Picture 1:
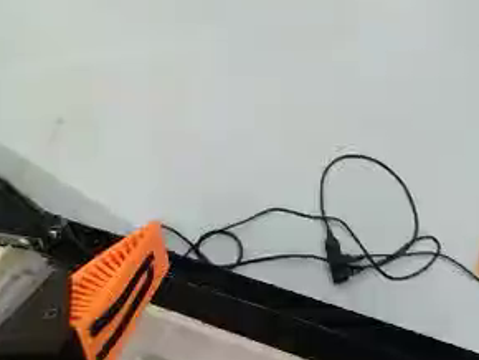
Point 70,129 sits 4.9 feet from the camera.
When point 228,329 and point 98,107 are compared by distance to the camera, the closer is point 228,329.
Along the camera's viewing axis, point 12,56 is 5.6 feet out.
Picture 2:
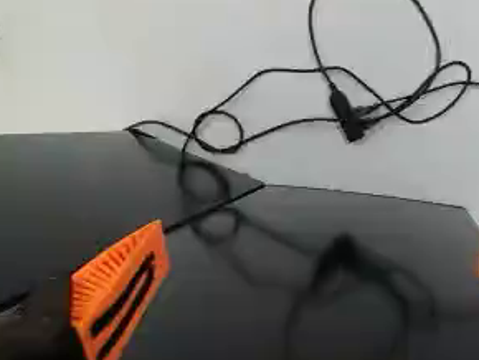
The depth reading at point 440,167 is 2.7 feet.
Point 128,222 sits 1.9 feet from the camera.
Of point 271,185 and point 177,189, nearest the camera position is point 177,189.
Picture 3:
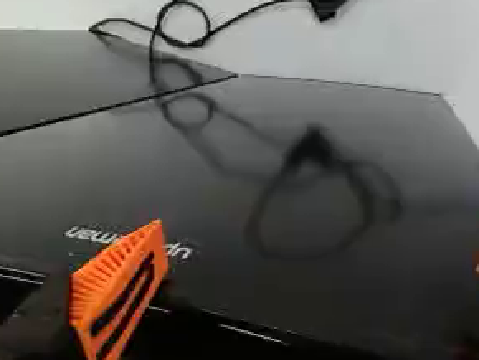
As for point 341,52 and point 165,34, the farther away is point 165,34.
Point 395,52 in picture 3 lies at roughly 2.6 feet from the camera.
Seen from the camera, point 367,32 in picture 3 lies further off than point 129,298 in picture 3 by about 2.1 feet.
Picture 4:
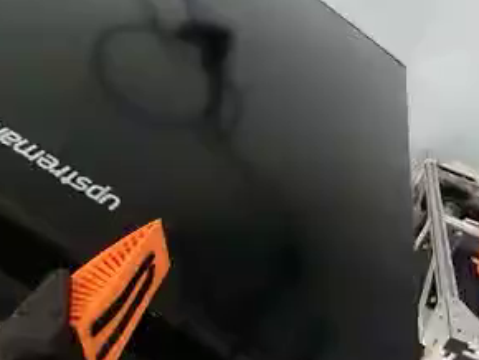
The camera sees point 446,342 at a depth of 1.4 feet.
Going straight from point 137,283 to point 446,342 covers 1.3 feet.
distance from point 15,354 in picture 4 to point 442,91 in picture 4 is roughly 2.9 feet
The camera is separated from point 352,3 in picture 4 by 2.6 feet.
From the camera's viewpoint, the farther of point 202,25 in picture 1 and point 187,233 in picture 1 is point 202,25 in picture 1.
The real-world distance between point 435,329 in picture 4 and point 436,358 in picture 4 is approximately 0.1 feet.
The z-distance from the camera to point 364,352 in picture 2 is 1.0 feet.
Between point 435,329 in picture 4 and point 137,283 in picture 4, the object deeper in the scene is point 435,329 in picture 4.
